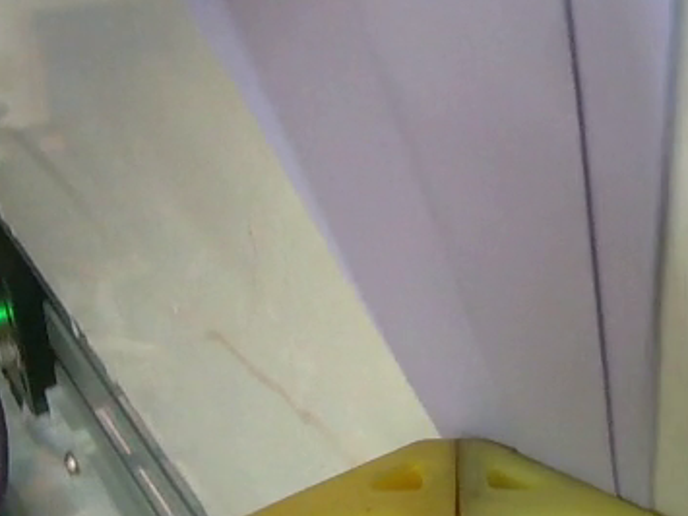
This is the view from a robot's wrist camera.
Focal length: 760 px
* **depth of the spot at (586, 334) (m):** 0.072
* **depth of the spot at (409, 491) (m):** 0.079
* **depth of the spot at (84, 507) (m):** 0.359
